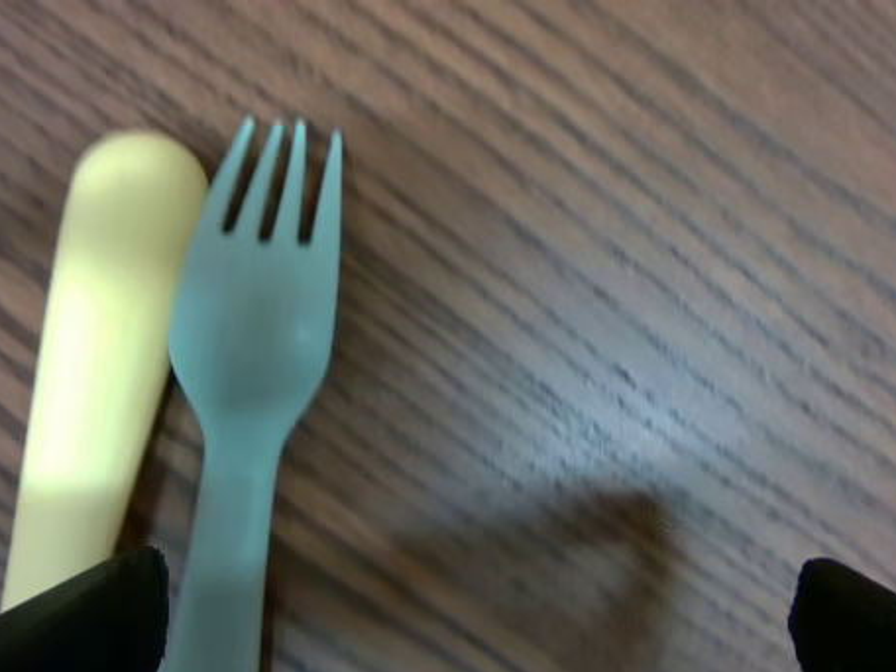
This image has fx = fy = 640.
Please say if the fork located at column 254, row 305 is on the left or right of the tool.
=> left
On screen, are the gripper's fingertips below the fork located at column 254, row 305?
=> yes
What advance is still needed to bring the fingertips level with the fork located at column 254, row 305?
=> 27 mm
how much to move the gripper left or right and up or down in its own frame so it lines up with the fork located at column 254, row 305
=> 37 mm to the left, then 33 mm up
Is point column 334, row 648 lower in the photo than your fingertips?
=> yes
